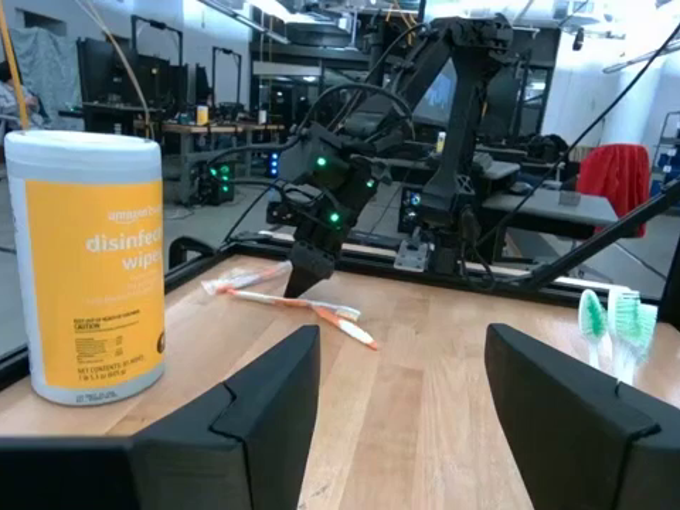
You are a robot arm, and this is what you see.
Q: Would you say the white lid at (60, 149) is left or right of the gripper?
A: left
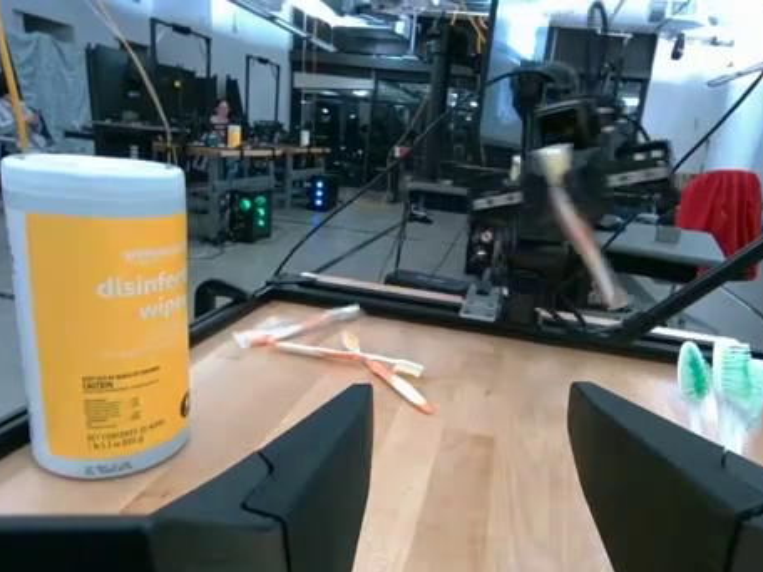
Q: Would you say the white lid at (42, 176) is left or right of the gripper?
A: left
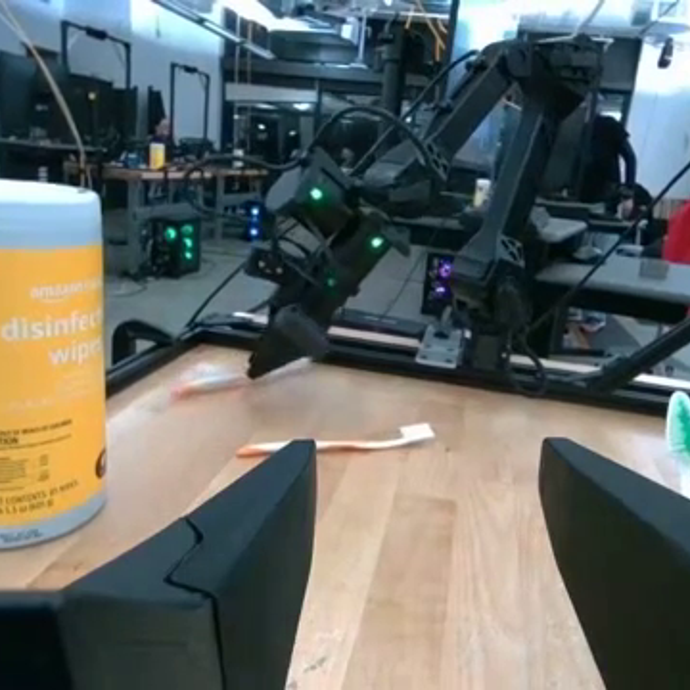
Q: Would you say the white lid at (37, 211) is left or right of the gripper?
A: left
